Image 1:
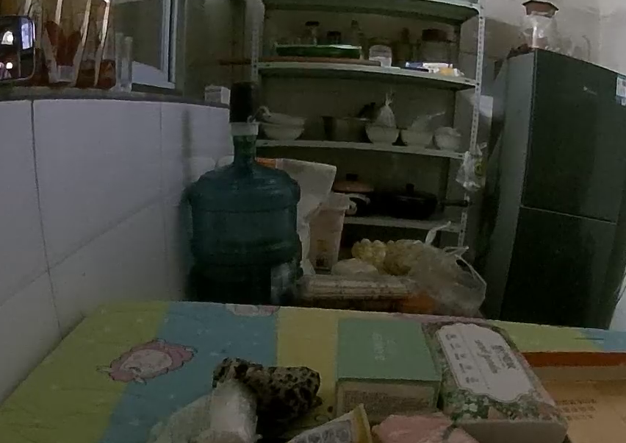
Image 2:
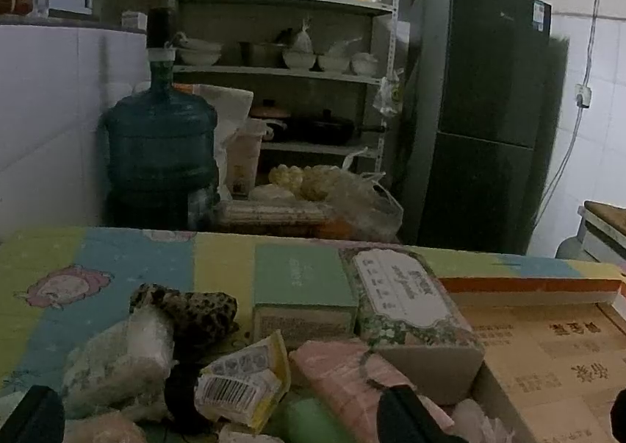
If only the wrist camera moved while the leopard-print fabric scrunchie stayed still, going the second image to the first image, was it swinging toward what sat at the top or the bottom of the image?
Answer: the top
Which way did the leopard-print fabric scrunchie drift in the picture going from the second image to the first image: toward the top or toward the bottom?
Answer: toward the bottom
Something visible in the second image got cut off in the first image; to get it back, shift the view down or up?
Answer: down
